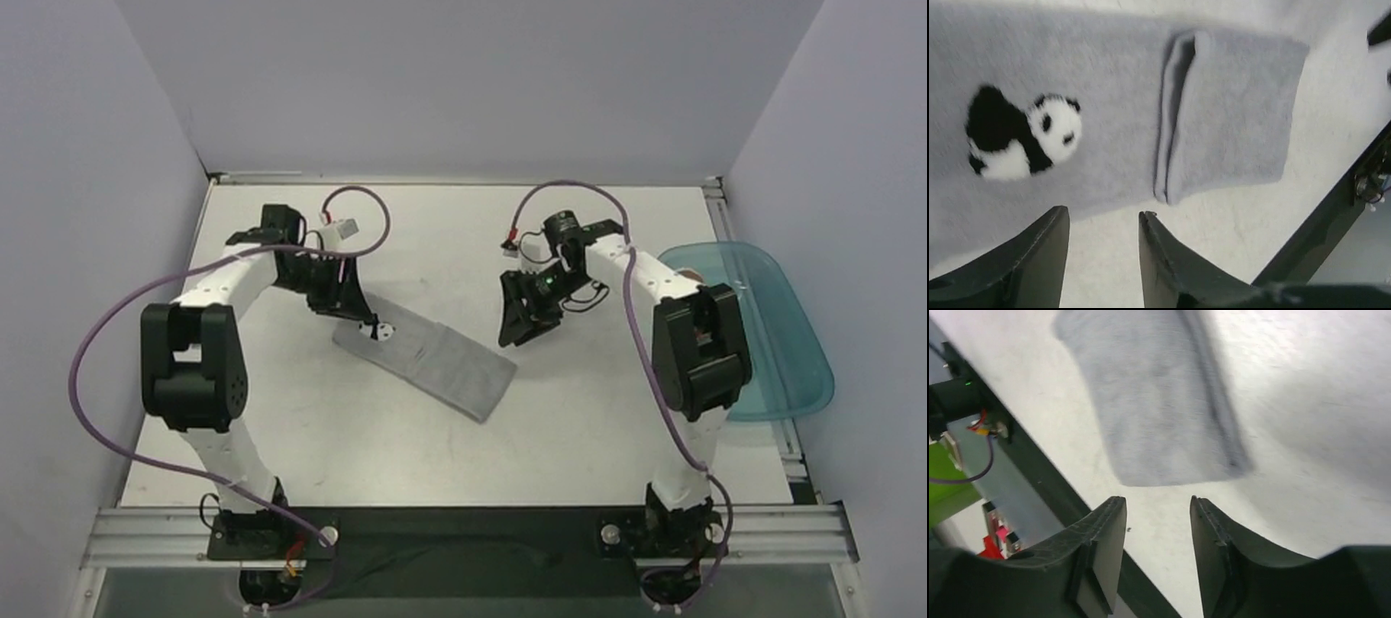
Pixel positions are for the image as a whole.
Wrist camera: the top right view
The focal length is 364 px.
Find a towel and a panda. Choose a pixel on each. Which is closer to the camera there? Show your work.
Towel: pixel (940, 99), depth ≈ 17.3 cm
Panda: pixel (1024, 133), depth ≈ 20.5 cm
Compare the depths: 17.3 < 20.5
Answer: towel
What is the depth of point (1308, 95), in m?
0.381
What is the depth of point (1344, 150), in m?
0.482
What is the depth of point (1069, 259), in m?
0.253
